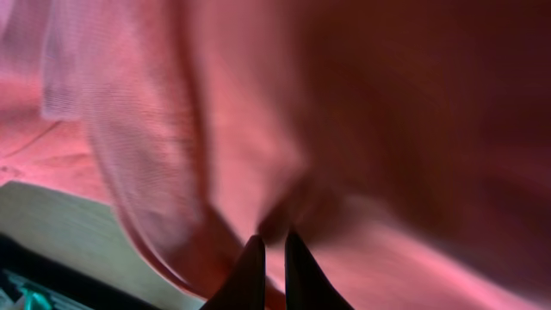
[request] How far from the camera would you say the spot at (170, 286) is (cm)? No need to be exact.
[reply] 21
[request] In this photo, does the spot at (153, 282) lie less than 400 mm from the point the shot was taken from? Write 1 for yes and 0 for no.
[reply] 1
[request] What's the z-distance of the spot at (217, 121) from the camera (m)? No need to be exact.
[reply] 0.10
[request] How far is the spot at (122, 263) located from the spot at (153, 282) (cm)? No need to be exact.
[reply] 3
